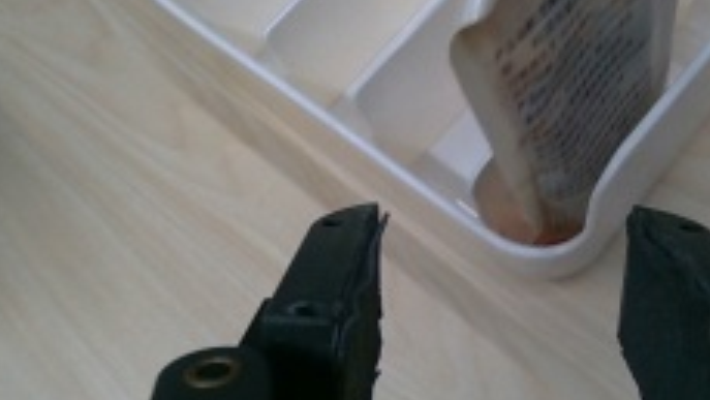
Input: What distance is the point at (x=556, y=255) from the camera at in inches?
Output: 7.7
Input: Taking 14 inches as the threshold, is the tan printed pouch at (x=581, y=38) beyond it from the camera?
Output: no
